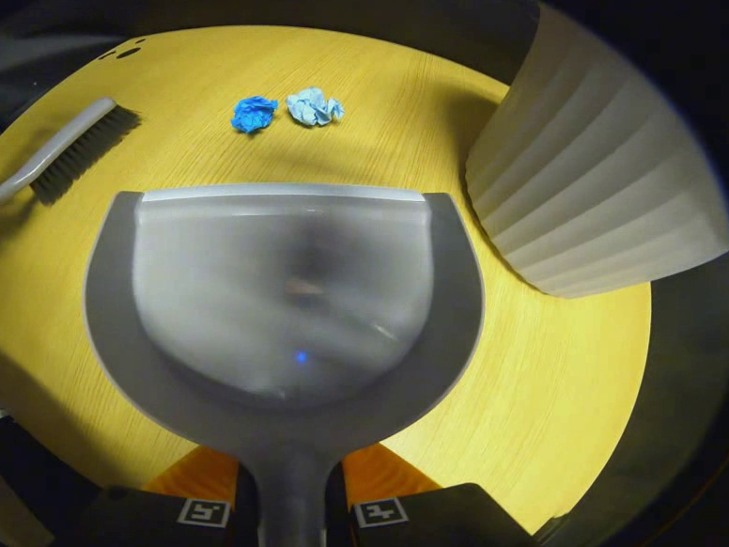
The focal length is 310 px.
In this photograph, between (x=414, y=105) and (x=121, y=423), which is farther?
(x=414, y=105)

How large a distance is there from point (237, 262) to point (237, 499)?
0.132m

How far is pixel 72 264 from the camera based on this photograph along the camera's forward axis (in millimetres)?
160

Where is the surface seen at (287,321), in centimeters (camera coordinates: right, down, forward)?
(-4.0, 2.9, 15.3)

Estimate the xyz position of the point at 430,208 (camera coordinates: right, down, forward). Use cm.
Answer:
(4.4, -4.7, 18.7)

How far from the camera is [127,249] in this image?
129mm

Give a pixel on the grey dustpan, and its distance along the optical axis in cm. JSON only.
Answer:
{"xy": [286, 297], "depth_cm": 15.7}

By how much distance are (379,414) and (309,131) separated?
0.852ft

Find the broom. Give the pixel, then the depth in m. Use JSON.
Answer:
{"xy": [60, 155], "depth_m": 0.149}

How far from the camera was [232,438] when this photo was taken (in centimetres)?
9.8

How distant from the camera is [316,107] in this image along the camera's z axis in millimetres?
229

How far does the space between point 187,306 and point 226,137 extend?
0.622 ft

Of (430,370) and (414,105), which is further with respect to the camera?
(414,105)

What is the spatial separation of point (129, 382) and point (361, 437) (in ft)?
0.339

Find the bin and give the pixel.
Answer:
(586,183)

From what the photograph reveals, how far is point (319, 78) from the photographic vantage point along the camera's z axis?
28.5 cm

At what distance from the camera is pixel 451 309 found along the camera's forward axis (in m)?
0.157

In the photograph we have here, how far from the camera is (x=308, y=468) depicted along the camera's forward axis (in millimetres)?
88

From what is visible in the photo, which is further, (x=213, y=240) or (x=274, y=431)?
(x=213, y=240)

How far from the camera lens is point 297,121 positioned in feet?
0.819
